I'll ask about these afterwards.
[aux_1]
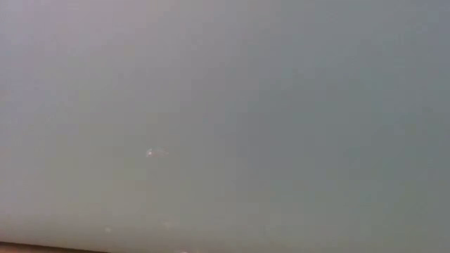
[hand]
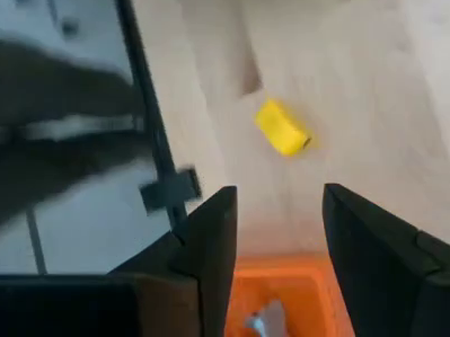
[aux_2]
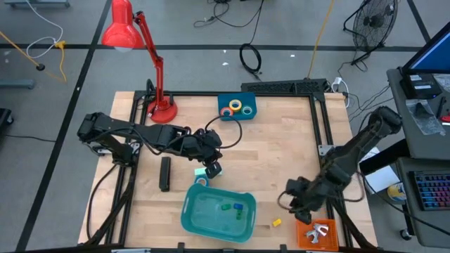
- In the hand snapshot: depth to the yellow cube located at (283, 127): 8.7 in
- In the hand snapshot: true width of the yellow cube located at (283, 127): 0.8 in
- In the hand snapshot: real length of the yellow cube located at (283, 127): 1.4 in
